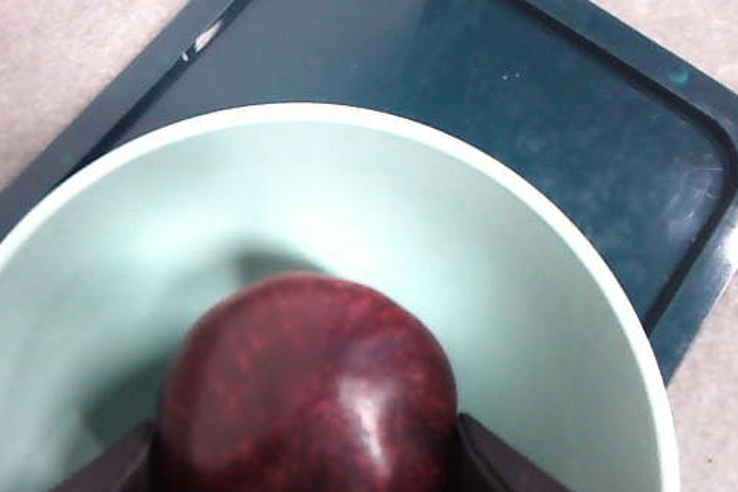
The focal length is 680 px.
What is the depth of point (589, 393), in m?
0.124
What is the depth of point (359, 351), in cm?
10.9
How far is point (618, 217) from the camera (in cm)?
18.5
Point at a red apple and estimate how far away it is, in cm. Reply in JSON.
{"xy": [308, 403], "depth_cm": 10.4}
